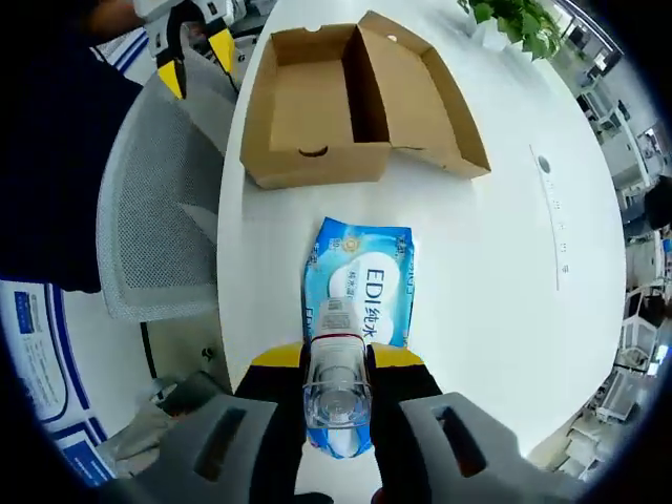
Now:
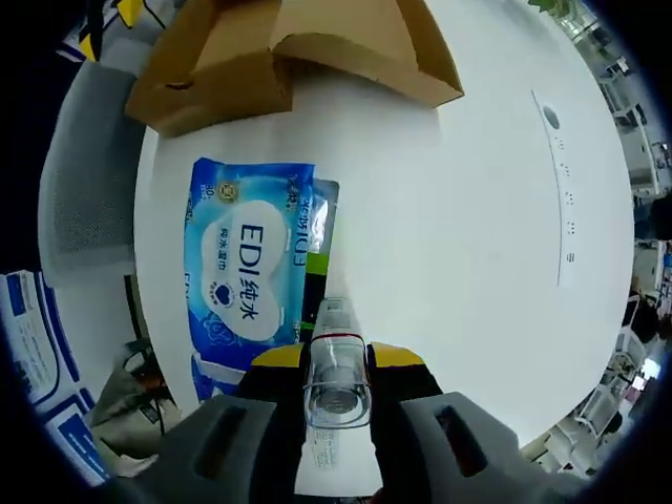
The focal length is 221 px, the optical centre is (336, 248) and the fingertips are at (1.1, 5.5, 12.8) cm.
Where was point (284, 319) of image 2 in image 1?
[395, 334]
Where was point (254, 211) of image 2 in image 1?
[375, 259]
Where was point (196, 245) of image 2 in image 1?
[322, 284]
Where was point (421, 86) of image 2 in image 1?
[470, 171]
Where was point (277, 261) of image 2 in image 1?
[392, 293]
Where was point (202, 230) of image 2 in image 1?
[329, 273]
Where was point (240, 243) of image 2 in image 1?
[367, 282]
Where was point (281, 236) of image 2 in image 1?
[396, 276]
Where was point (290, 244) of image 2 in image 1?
[400, 280]
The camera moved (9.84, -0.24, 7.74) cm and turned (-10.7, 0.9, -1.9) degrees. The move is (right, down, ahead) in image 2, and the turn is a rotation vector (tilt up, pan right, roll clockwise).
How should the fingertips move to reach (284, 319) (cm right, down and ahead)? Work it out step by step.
Match in image 1: (395, 334)
Lens distortion: too large to triangulate
Depth: about 15.9 cm
Right of the camera: about -4.0 cm
Down from the camera: about 5.5 cm
From the fingertips = (right, down, depth) - fingertips = (-4.0, 5.5, 15.9) - (1.1, 5.5, 12.8) = (-5.1, 0.0, 3.1) cm
Is that point where the fingertips would close? no
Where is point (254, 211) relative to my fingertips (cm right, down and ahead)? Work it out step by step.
Match in image 1: (375, 259)
Lens distortion: small
Without the rotation = (375, 259) rotated by (10.7, -0.9, 1.9) degrees = (372, 219)
Disparity in x = 372 - 254 = 118 px
Pixels from centre = 372 - 336 = 36 px
Depth = (focal length * move right - pixels from centre * move ahead) / disparity = (221 * 9.84 - 36 * 7.74) / 118 = (2174.64 - 278.64) / 118 = 1896 / 118 = 16.1 cm
Right of the camera: about -6.3 cm
Down from the camera: about -2.8 cm
From the fingertips = (right, down, depth) - fingertips = (-6.3, -2.8, 16.1) - (1.1, 5.5, 12.8) = (-7.4, -8.3, 3.3) cm
Is that point where the fingertips would close? no
